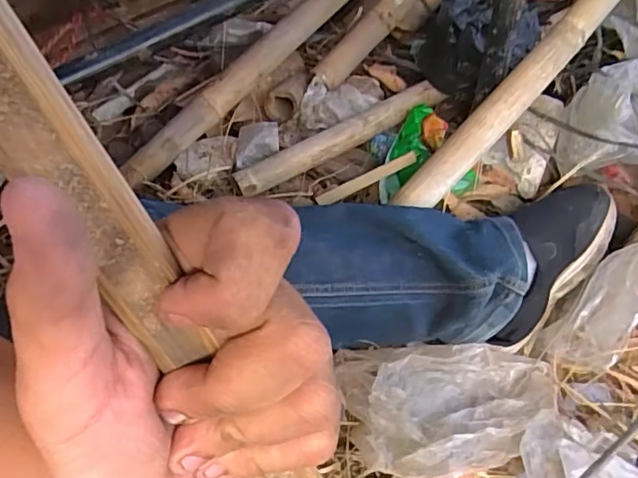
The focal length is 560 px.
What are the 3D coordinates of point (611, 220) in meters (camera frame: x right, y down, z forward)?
(0.357, -0.022, 0.691)

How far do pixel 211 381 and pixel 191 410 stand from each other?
0.040 ft

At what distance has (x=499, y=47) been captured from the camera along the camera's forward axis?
2.238 feet

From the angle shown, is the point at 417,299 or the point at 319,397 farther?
the point at 417,299

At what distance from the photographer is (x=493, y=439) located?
20.24 inches

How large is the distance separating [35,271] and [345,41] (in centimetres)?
83.3

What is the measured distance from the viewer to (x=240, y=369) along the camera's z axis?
0.435ft

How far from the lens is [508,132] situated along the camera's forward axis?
0.707 metres

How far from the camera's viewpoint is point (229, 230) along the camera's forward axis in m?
0.124

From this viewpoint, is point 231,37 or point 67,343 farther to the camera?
point 231,37

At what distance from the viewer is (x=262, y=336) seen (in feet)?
0.431

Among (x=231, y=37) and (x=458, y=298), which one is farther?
(x=231, y=37)

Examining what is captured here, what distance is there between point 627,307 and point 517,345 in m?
0.114

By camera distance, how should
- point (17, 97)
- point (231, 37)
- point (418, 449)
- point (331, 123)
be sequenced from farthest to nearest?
point (231, 37)
point (331, 123)
point (418, 449)
point (17, 97)

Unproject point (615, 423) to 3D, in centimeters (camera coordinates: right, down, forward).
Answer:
(30.2, 18.9, 57.3)

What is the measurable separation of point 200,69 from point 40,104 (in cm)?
86.0

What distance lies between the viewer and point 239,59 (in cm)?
85.3

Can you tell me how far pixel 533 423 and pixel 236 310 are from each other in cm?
47.6

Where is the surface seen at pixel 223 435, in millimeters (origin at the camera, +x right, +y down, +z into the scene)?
(-26, 53, 147)

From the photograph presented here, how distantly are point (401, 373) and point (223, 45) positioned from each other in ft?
1.969

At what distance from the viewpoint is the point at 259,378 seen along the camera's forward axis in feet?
0.438

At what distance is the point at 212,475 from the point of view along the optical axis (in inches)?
6.37

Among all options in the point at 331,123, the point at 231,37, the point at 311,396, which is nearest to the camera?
the point at 311,396
